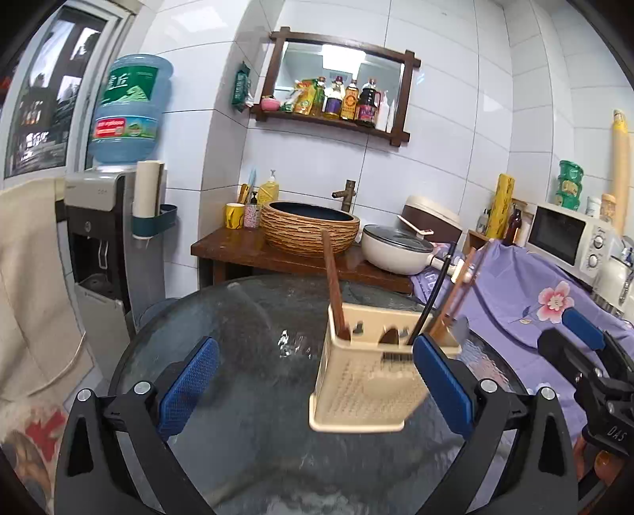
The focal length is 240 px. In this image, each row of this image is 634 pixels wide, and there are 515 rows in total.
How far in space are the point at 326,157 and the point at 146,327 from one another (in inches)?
41.02

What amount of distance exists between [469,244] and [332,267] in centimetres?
129.1

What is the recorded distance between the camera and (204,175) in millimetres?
758

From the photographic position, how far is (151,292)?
0.80 metres

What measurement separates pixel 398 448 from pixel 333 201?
42.80 inches

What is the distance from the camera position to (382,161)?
3.589ft

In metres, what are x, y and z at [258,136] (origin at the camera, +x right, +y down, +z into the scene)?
(-0.290, -0.645, 1.056)

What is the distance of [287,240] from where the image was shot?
0.82 m

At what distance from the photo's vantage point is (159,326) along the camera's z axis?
37.3cm

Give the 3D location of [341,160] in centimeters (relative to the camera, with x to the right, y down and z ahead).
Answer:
(12.0, -51.5, 110.1)

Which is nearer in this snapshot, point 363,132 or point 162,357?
point 162,357

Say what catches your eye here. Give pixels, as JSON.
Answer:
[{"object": "round glass table", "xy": [246, 357]}]

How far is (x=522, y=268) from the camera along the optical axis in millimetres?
743

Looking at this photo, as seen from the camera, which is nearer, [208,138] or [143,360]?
[143,360]

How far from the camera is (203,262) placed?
2.922 ft

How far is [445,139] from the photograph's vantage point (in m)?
1.03

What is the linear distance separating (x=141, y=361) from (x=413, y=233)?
3.155 feet

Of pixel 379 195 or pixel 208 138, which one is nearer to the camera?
pixel 208 138
